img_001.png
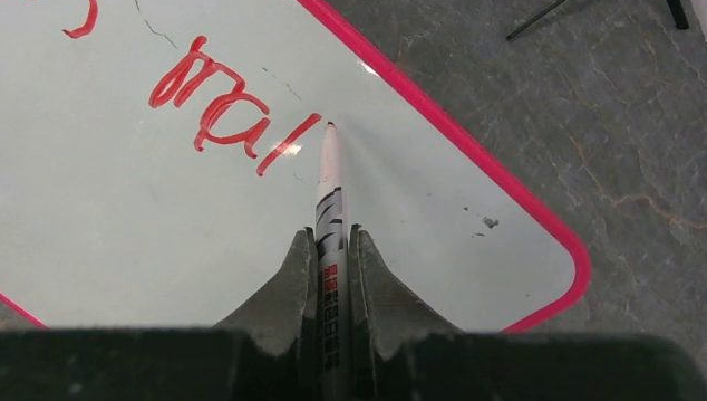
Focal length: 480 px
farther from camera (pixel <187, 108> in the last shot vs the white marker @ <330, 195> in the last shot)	Pixel <187, 108> in the last shot.
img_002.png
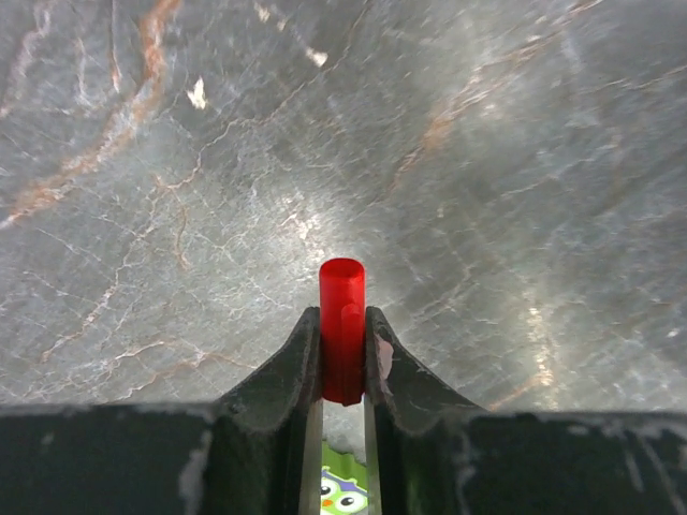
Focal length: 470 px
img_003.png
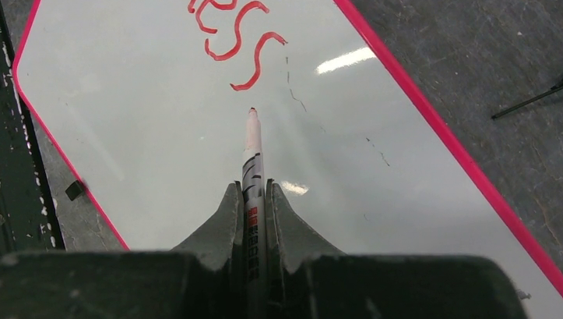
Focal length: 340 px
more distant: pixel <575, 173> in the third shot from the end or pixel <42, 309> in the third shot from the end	Pixel <575, 173> in the third shot from the end.
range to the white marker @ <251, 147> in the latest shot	15.5 cm.
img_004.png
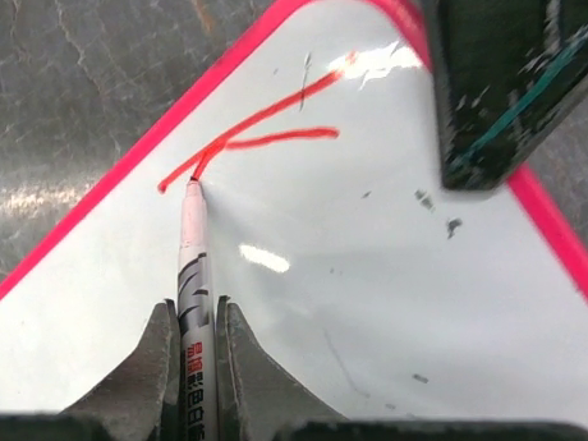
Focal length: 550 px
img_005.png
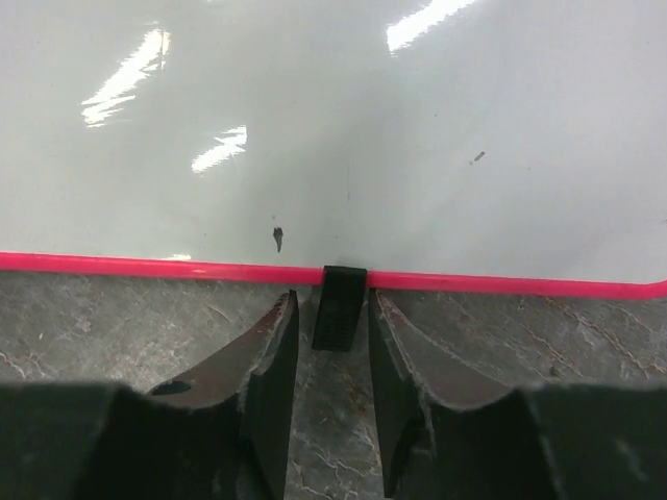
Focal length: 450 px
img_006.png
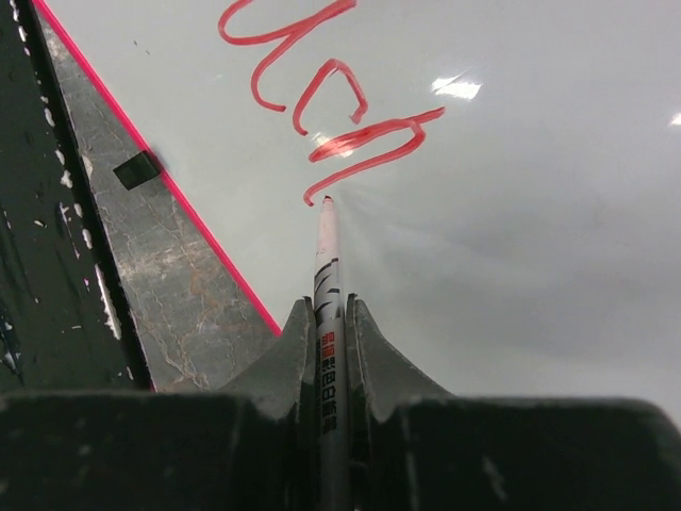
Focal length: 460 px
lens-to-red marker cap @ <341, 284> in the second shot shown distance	10.4 cm.
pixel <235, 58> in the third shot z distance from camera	20.8 cm.
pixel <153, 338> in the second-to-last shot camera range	16.0 cm.
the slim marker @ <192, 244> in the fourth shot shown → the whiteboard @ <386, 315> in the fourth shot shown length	6.0 cm.
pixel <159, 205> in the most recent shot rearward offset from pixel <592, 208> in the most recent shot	11.1 cm.
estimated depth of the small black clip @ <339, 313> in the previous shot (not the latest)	14.2 cm.
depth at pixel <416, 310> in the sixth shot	20.4 cm.
